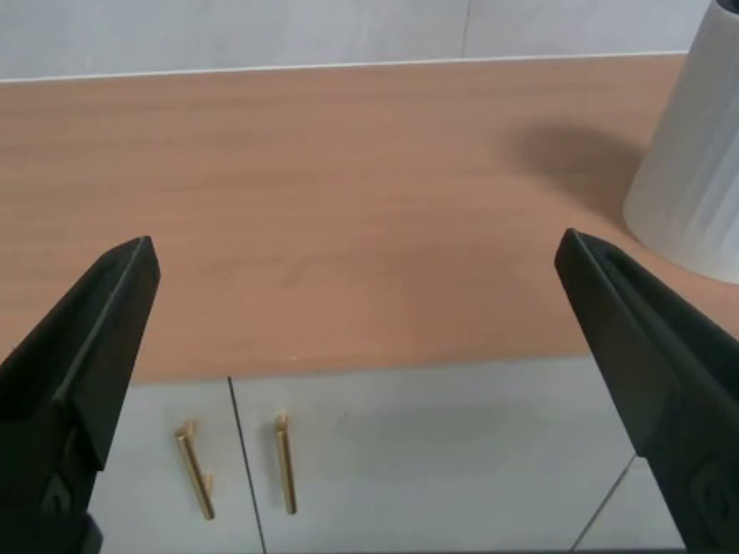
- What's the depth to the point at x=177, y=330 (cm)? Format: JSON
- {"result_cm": 41.5}
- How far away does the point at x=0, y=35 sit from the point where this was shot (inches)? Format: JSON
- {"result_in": 29.5}
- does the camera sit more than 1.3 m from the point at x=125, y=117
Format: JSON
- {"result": false}
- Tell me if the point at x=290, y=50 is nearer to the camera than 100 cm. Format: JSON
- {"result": true}
